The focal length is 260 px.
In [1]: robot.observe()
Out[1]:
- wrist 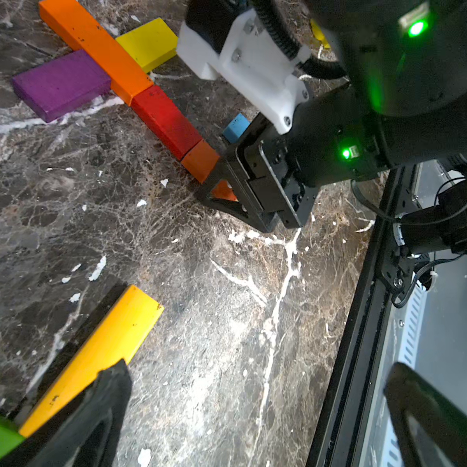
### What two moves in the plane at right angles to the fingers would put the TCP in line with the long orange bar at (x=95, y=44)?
13 centimetres left, then 12 centimetres up

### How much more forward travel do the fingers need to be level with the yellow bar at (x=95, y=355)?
About 5 centimetres

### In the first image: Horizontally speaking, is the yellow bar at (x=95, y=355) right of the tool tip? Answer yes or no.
No

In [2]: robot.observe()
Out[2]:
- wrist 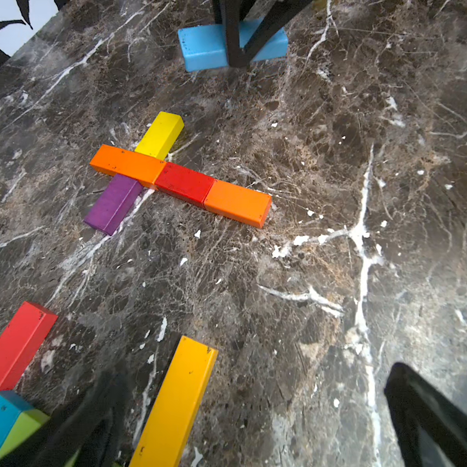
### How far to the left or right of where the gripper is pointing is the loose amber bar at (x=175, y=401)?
6 centimetres left

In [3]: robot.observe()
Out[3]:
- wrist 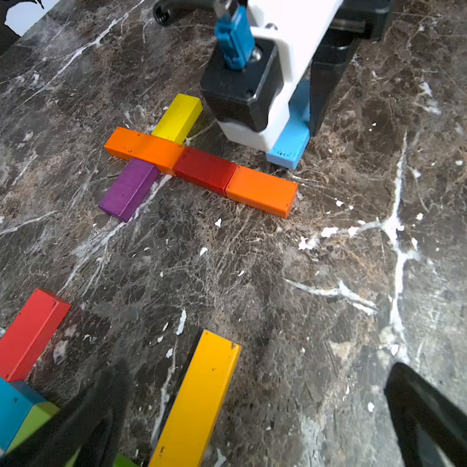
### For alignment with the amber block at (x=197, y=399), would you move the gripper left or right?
Left

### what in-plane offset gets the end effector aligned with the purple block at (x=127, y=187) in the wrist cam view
12 centimetres left, then 0 centimetres up

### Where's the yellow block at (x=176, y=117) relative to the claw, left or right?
Left

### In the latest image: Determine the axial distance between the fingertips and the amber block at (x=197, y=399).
About 5 centimetres

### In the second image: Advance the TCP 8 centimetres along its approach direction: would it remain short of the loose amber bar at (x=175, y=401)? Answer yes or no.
No

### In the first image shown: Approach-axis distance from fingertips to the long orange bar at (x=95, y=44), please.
About 20 centimetres

